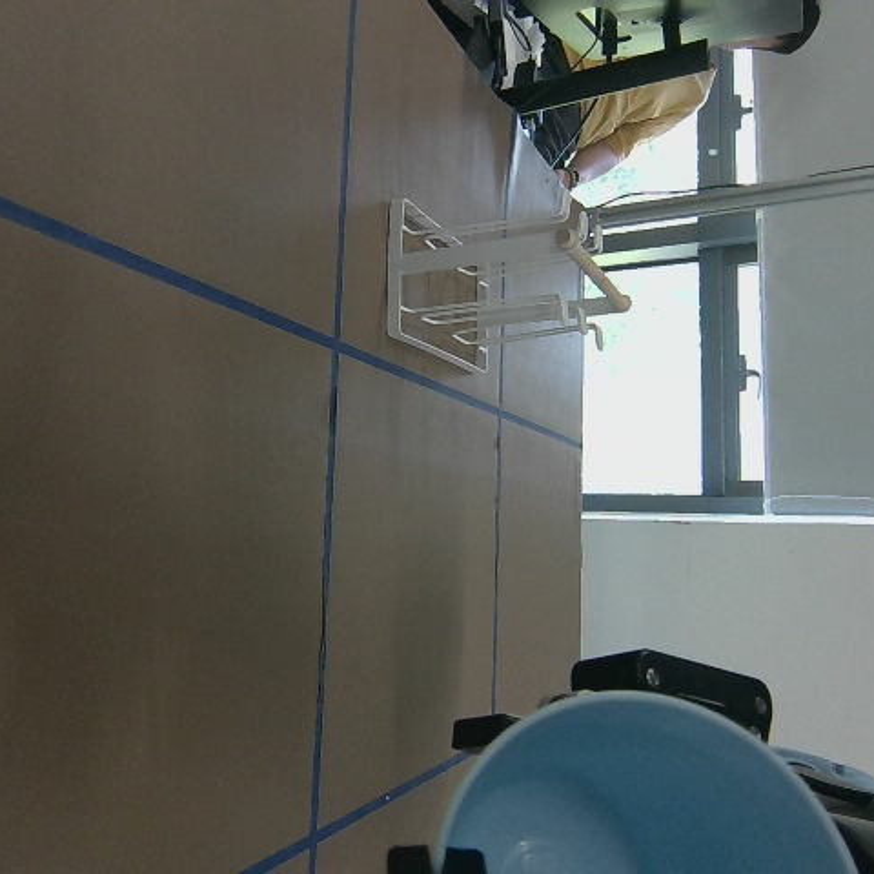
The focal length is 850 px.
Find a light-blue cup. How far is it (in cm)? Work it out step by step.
Pixel: (612, 782)
Opposite edges: (463, 782), (802, 782)
Apparent size = 802 - 463 = 339 px
Physical size ≈ 9.1 cm
Depth = focal length · physical size / apparent size = 850 · 9.1 / 339 = 22.8 cm
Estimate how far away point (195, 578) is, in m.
0.549
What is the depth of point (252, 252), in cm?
60.9
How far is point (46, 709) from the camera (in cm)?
44.4
